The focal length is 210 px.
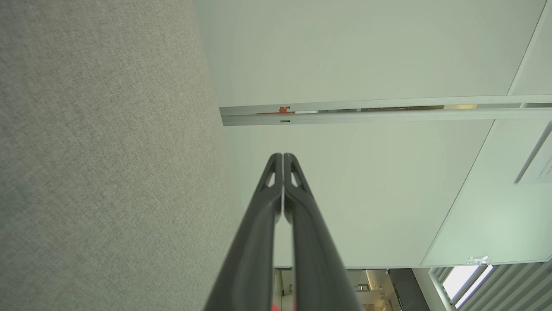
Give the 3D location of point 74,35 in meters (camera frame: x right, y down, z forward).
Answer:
(-0.140, -0.078, 0.138)

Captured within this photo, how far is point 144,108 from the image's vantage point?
205mm

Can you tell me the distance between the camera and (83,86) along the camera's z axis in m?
0.145

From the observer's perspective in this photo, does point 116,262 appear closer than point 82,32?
No

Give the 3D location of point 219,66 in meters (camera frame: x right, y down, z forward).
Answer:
(-0.184, -0.261, 0.675)

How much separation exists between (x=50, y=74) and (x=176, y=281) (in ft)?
0.799

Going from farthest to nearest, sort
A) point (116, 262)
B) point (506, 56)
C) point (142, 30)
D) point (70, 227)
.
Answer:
point (506, 56)
point (142, 30)
point (116, 262)
point (70, 227)

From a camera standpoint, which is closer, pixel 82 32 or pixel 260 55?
pixel 82 32

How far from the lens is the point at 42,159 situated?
11.9 centimetres

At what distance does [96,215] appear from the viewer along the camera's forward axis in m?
0.153

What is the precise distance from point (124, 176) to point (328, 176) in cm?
77.8

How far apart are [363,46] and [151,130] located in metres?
0.630

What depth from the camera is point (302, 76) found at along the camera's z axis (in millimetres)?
678

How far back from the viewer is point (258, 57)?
655 millimetres

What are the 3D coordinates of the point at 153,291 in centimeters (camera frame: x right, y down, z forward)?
(-12.7, 14.9, 21.0)

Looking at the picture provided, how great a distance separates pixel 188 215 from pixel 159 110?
14.1 centimetres

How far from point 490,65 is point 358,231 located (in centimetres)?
81.4

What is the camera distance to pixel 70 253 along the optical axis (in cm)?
13.3

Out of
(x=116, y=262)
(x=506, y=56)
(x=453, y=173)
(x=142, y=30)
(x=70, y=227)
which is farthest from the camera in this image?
(x=453, y=173)

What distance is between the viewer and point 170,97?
248 mm

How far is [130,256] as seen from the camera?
0.601 feet

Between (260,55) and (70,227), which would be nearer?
(70,227)

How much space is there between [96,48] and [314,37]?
584 mm
